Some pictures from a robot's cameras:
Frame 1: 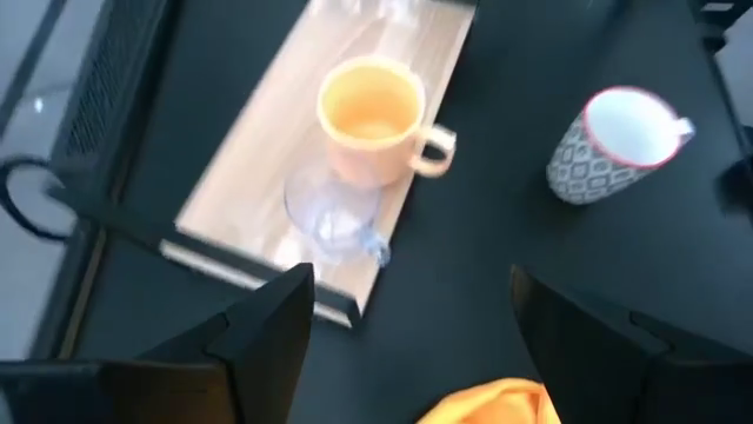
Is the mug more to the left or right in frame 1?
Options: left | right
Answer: right
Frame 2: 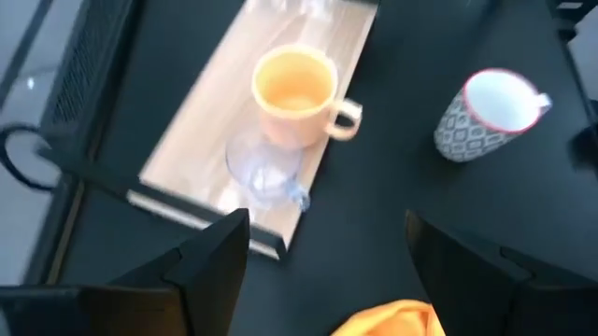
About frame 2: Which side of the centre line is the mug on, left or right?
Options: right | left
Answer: right
